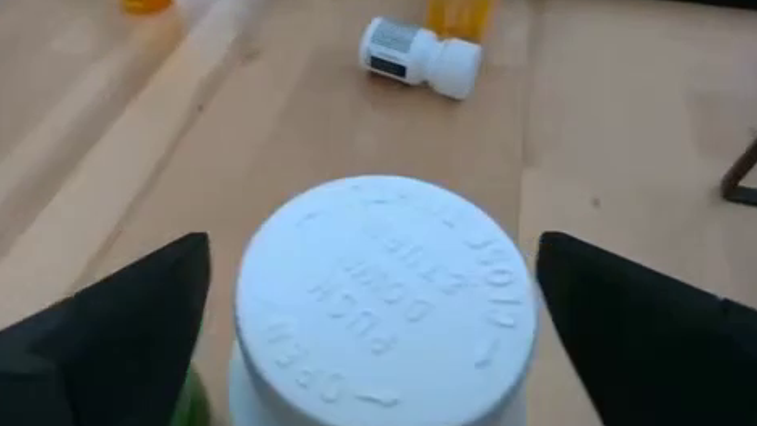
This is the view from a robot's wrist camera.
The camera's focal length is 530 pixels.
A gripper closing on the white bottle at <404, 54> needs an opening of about 0.033 m.
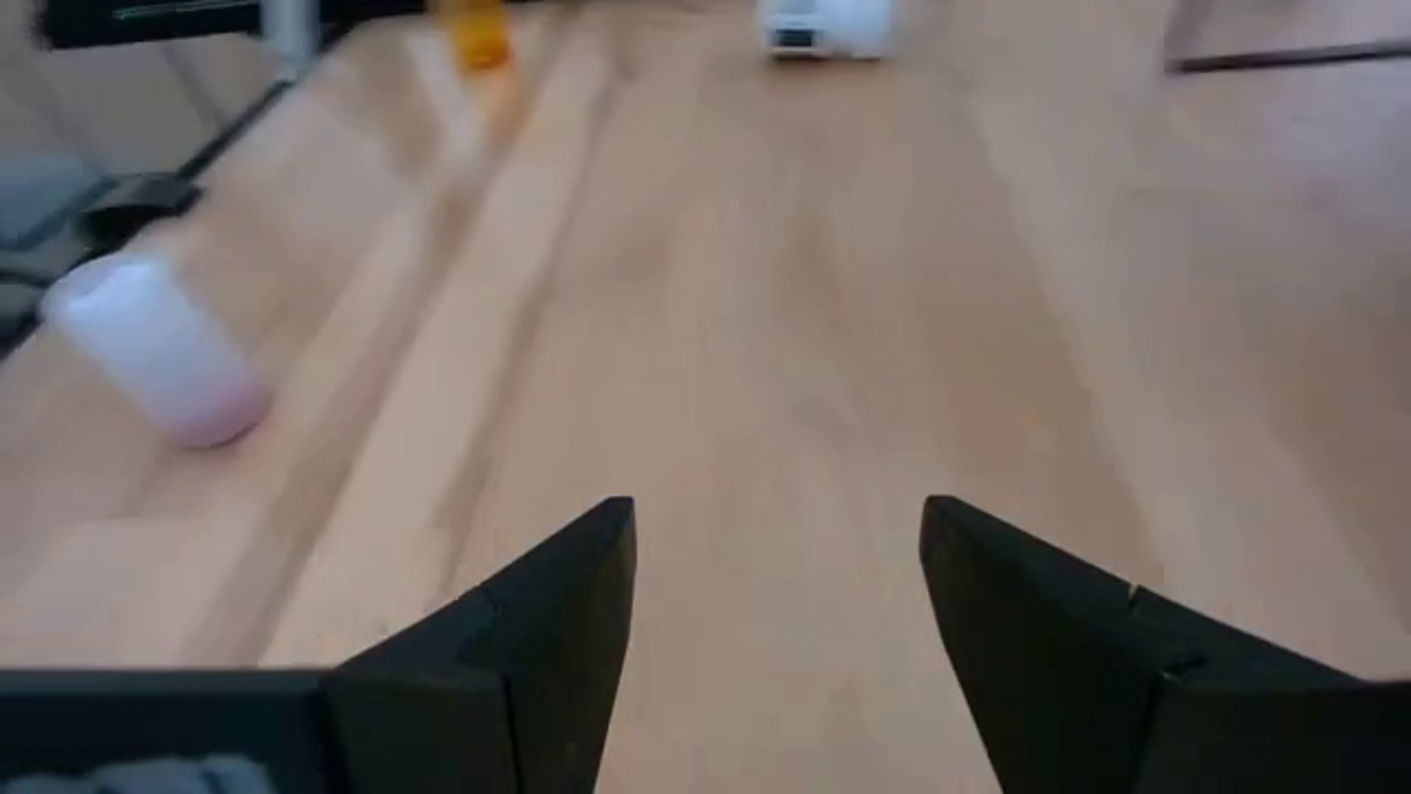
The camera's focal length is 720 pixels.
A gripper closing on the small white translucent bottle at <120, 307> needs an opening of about 0.034 m.
